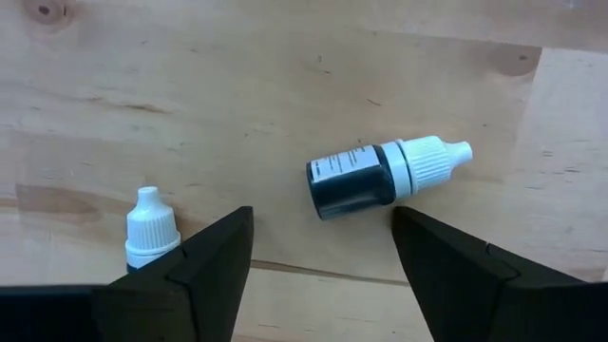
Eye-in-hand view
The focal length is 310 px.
In the photo, the white cap located at <153, 234> appears, relative to the small bottle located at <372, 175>, more to the left.
Toward the small bottle, the white cap located at <153, 234> must move in the image in this vertical direction: up.
